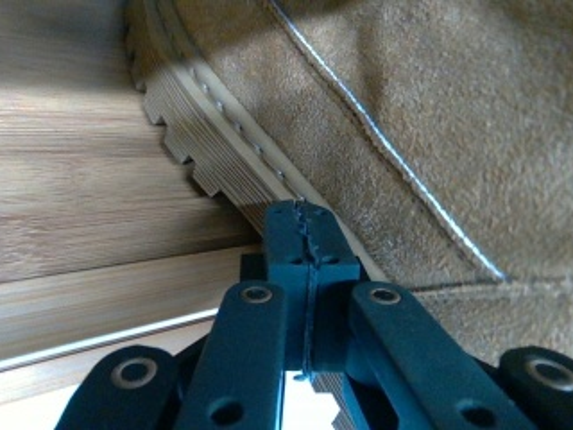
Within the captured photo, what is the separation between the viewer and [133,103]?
149mm

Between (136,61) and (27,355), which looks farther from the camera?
(136,61)

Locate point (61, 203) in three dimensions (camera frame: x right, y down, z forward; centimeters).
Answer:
(-7.1, -0.4, 11.9)

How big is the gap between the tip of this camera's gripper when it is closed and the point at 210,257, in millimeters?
34

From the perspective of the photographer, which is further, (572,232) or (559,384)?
(572,232)

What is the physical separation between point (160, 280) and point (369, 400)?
73 mm

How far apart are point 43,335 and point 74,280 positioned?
1.7 centimetres

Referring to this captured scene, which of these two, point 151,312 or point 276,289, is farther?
point 151,312

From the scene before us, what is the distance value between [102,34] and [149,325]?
0.122 m

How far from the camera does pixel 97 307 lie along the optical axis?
0.352ft

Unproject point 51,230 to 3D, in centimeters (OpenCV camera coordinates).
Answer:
(-7.1, 0.5, 11.3)

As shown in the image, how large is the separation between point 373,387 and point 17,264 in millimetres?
99

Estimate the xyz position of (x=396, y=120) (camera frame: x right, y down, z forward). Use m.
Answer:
(0.028, -0.024, 0.100)

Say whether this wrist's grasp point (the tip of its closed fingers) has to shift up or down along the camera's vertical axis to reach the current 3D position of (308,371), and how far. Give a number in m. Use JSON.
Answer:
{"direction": "down", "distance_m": 0.028}

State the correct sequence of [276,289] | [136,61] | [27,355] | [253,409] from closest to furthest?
1. [253,409]
2. [276,289]
3. [27,355]
4. [136,61]

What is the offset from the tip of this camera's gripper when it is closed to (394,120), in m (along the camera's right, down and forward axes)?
(0.025, -0.031, -0.014)

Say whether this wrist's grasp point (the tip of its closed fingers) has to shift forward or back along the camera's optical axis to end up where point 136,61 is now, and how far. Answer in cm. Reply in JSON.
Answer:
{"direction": "forward", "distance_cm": 4.0}

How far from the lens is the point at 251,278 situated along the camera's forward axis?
0.088 m

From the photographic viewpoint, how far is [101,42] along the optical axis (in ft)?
0.509

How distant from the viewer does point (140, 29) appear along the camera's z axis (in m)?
0.150

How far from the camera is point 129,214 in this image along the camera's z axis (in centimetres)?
12.7

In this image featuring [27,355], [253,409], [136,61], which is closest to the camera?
[253,409]

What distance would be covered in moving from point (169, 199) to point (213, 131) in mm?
30

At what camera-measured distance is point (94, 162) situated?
0.131 meters

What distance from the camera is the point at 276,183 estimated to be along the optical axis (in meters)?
0.124

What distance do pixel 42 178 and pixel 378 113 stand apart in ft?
0.344

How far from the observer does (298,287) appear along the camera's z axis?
0.082 m
